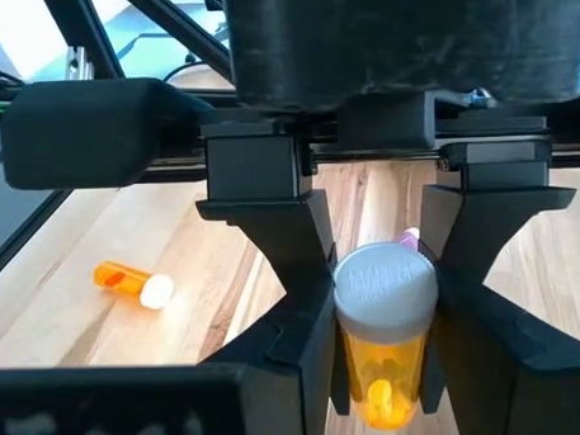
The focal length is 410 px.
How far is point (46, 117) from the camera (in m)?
0.086
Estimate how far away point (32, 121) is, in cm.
8.6
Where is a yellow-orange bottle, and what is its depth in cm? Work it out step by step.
Position in the image: (386, 291)
Endpoints: (344, 336), (425, 336)
Size in pixels = 425 - 344 = 81 px
True size ≈ 1.9 cm
Distance = focal length · true size / size in pixels = 410 · 1.9 / 81 = 9.6 cm
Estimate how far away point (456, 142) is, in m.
0.112
